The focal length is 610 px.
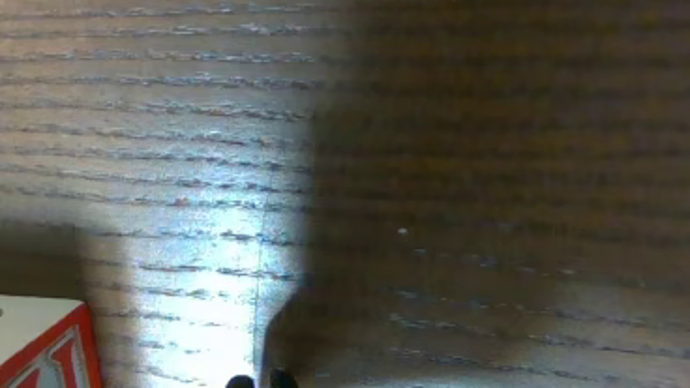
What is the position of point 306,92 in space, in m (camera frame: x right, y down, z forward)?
(-0.006, -0.014, 0.087)

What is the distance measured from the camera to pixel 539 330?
0.091 meters

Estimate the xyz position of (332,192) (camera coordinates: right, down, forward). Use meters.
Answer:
(-0.002, 0.000, 0.090)

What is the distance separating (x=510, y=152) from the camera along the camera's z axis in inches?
3.35

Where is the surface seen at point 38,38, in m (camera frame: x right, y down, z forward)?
(-0.048, -0.025, 0.090)

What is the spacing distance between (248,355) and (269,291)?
0.041ft

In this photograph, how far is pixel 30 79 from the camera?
0.302 feet

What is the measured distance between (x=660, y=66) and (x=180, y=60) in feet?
0.205

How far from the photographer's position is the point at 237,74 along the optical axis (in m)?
0.087

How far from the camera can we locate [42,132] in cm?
9.4

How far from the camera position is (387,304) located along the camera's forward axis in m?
0.094

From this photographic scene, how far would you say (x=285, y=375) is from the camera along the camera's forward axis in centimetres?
8.9

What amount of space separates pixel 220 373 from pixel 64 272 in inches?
1.28

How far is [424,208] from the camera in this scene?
89 mm

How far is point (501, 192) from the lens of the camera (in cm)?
8.7

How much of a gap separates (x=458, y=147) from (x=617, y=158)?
19 mm

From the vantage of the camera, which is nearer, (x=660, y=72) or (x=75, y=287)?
(x=660, y=72)

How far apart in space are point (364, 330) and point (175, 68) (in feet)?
0.162

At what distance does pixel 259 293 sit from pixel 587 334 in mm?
48
